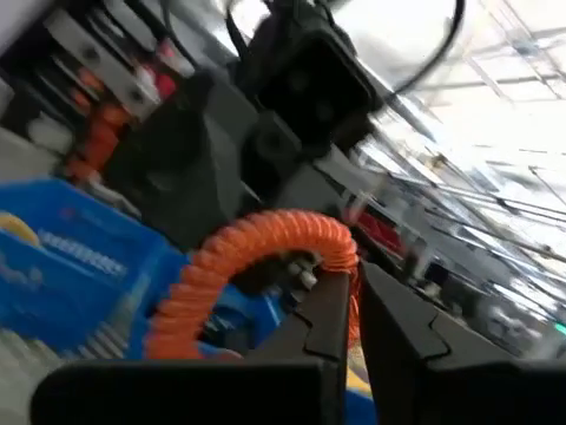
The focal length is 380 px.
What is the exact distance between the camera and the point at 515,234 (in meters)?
4.300

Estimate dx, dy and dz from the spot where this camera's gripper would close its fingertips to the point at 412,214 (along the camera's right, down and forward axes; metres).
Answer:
(1.653, 0.003, 4.654)

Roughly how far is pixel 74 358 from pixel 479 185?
15.780 ft

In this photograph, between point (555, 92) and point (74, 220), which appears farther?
point (555, 92)

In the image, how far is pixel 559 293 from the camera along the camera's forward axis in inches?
165.64

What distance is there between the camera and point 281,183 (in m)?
0.172

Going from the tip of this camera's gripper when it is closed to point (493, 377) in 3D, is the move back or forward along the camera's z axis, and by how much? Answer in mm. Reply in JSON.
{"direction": "back", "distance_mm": 71}

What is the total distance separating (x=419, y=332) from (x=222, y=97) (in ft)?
0.369

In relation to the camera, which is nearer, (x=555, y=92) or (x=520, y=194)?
(x=555, y=92)

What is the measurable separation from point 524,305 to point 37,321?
5368 millimetres

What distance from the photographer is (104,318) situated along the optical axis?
9.23 inches

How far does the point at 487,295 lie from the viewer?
181.49 inches

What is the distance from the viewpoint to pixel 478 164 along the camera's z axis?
4.257 metres

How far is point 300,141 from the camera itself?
0.631ft

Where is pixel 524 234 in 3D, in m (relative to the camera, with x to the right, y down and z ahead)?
(2.888, 0.260, 4.281)

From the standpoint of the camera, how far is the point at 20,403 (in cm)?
19.4

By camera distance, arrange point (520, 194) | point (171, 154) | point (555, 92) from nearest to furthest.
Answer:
point (171, 154) < point (555, 92) < point (520, 194)

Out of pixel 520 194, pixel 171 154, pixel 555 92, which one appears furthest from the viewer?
pixel 520 194

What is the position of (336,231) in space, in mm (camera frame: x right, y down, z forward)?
(14, 5, 96)

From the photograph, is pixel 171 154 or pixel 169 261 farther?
pixel 169 261

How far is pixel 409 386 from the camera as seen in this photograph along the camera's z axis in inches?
2.41

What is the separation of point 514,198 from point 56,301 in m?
4.807

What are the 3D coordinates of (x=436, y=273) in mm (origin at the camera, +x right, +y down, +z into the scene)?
(2002, 787, 4752)

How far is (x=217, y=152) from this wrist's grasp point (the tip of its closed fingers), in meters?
0.056

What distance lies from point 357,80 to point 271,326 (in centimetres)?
21.9

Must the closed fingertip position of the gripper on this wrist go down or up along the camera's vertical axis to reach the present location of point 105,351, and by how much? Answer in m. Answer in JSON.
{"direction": "down", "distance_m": 0.075}

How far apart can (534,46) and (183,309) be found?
349.3cm
